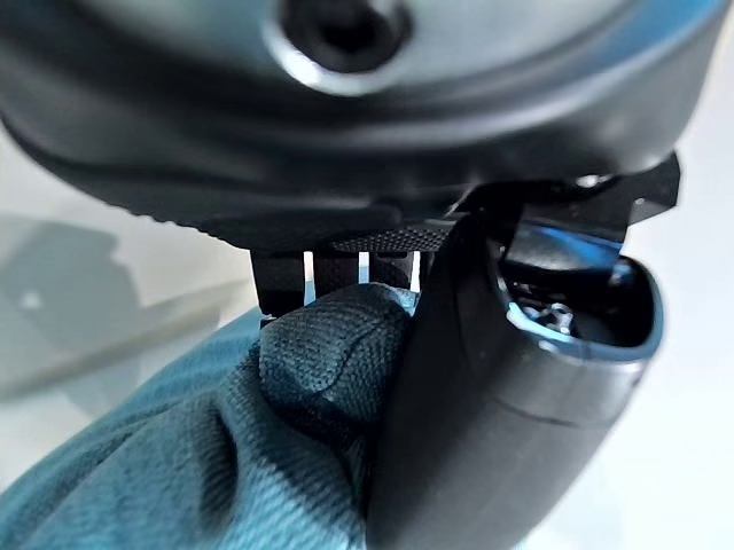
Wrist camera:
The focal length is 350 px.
What is the depth value of pixel (601, 165)? I need it in inches. Answer: 2.4 in.
Hey, which is nearer the camera, pixel (446, 232) or pixel (606, 224)? Answer: Pixel (606, 224).
what depth is pixel (546, 430) at
I need it in inches. Answer: 2.5 in.
How far away does pixel (507, 448) sit from the point where this was shot? I need it in inches. Answer: 2.6 in.
